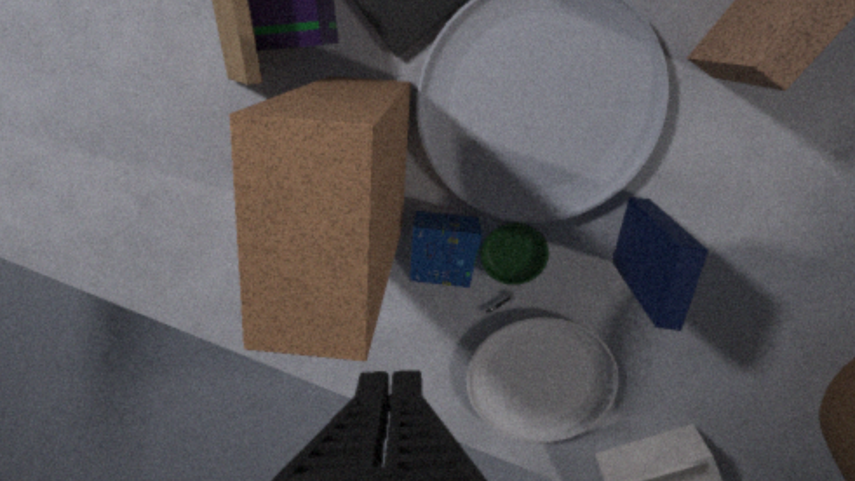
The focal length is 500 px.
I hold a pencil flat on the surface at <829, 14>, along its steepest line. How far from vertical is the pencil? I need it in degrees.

about 90°

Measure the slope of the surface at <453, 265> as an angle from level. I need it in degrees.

about 30°

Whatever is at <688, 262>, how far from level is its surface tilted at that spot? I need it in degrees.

about 1°

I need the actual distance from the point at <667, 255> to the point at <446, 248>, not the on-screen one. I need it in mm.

about 163 mm

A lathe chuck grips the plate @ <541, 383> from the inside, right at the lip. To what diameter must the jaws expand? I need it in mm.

about 135 mm

